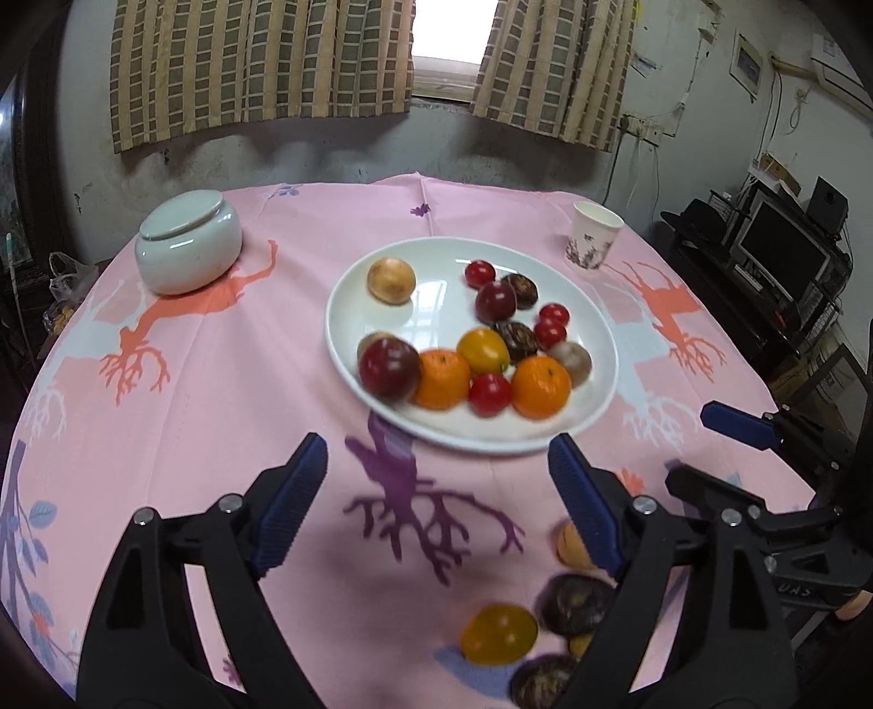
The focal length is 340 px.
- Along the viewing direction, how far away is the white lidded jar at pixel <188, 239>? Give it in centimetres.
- 25.8 centimetres.
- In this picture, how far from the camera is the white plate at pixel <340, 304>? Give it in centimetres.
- 27.3 centimetres.
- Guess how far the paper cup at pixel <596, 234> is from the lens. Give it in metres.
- 0.365 metres.
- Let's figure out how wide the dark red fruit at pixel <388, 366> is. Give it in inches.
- 1.5 inches.
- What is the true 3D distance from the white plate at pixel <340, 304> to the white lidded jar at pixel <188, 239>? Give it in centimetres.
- 18.5 centimetres.
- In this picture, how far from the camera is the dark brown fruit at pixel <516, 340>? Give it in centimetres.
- 26.7 centimetres.
